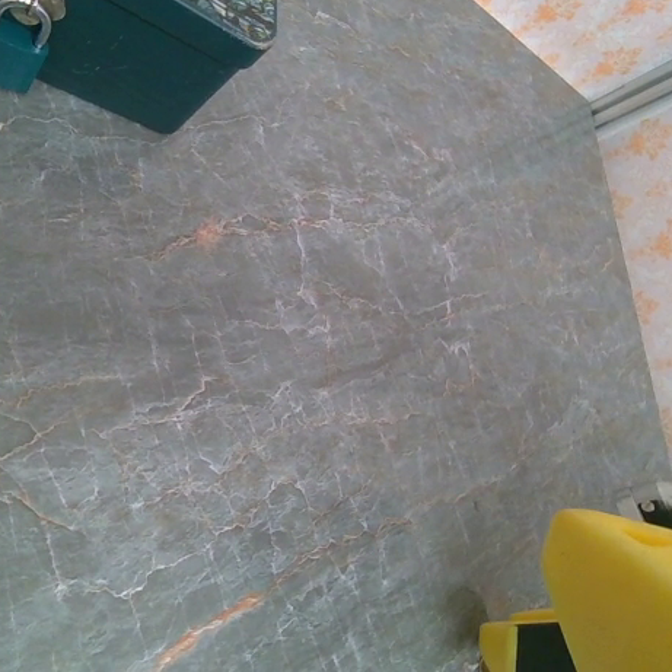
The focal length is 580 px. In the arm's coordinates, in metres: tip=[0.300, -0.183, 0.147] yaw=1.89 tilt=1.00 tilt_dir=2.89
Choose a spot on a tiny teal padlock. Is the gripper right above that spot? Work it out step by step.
Tiny teal padlock: at (6, 59)
Going straight down, the gripper lands at: (6, 529)
Offset right in the image ≈ -0.029 m
Offset up in the image ≈ 0.170 m
Image right, in the arm's axes = (cos(yaw), sin(yaw)) = (cos(1.89), sin(1.89)) = (-0.314, 0.949)
Image up, in the arm's axes = (-sin(yaw), cos(yaw)) = (-0.949, -0.314)
Move = offset right · image right + offset up · image up = -0.029 · (-0.314, 0.949) + 0.170 · (-0.949, -0.314) = (-0.152, -0.081) m
Target = tip + move = (0.300, -0.183) + (-0.152, -0.081) = (0.148, -0.264) m
Distance to move = √((-0.152)² + (-0.081)²) = 0.172 m
Lined up (within 0.02 m)? 0.172 ≥ 0.02, so no
